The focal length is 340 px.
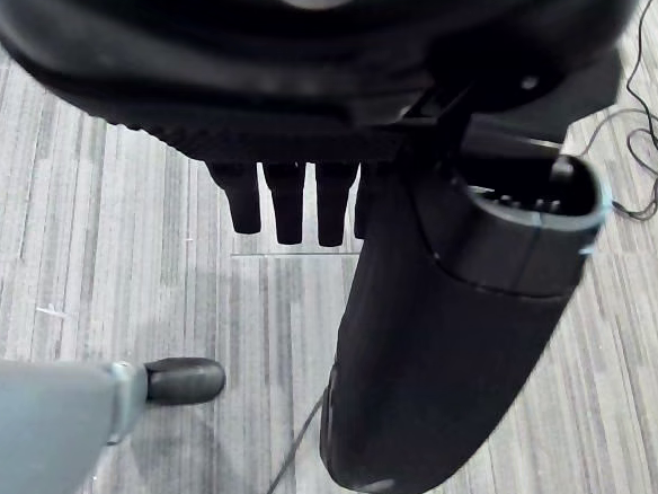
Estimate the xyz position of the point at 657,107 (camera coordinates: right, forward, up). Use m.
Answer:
(0.895, 0.912, 0.379)

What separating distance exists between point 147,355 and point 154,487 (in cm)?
19.8

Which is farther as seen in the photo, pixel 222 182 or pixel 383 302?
pixel 222 182

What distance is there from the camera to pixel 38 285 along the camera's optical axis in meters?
0.576

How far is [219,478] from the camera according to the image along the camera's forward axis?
0.527 meters

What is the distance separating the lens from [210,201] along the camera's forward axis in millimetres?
655

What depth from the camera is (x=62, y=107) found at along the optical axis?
668mm

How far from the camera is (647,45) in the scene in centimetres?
96.6

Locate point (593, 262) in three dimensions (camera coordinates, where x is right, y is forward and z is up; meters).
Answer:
(0.598, 0.755, -0.035)

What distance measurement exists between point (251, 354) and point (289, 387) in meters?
0.085

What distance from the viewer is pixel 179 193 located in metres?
0.651

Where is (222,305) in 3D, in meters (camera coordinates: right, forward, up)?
(-0.188, 0.603, -0.103)

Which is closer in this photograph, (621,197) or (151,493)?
(151,493)

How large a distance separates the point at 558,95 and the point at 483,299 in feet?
0.104

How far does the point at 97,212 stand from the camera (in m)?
0.622

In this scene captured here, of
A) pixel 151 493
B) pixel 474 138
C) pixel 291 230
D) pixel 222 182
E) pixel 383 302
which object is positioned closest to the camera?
pixel 474 138

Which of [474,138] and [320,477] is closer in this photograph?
[474,138]

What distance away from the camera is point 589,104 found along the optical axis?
0.155 ft

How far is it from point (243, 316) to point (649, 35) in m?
1.367

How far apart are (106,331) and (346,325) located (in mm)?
615

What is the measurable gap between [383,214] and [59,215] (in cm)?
73.0

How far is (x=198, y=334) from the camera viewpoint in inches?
22.98

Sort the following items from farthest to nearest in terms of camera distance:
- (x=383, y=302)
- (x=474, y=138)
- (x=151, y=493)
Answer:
(x=151, y=493) → (x=383, y=302) → (x=474, y=138)
